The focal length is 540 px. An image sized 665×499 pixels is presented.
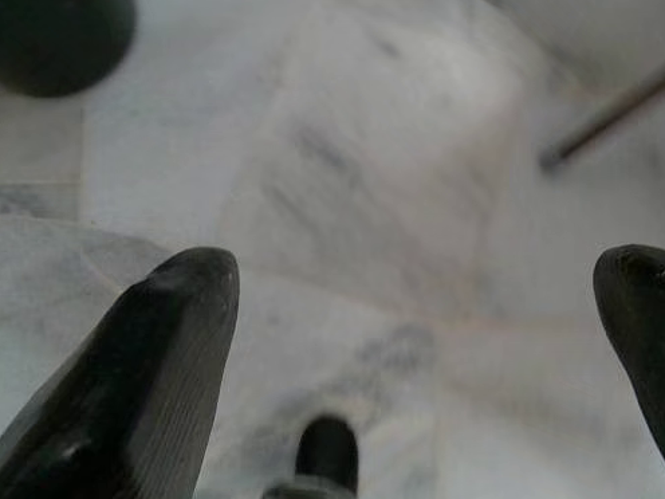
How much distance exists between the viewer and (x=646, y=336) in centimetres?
8.4

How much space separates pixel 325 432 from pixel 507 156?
1.387 ft

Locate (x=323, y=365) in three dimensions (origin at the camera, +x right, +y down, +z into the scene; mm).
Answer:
(-11, 137, 657)

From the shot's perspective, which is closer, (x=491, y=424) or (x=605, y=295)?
(x=605, y=295)

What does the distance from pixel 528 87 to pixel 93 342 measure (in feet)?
2.646

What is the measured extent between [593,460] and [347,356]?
1.017 ft

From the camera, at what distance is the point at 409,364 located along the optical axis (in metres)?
0.657

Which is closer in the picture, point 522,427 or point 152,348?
point 152,348

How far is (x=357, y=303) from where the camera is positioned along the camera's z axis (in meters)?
0.671

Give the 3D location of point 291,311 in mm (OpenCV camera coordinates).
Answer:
(-50, 74, 671)

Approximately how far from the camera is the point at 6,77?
73.3 cm

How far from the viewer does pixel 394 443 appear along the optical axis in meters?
0.641

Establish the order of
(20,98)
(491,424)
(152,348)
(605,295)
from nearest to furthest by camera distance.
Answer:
(152,348) < (605,295) < (491,424) < (20,98)

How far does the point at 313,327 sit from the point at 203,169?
0.825 feet

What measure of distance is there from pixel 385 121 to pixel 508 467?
1.476 feet

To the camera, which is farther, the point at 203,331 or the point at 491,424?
the point at 491,424

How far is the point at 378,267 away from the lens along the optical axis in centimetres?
67.9

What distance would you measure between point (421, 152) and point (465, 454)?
0.374m

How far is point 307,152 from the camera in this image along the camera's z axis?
2.324 feet

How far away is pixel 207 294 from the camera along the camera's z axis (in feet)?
0.263

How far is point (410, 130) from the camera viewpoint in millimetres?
717

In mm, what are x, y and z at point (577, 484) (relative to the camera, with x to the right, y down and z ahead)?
(282, 271, 638)

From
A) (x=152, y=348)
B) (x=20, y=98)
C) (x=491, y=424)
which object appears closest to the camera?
(x=152, y=348)
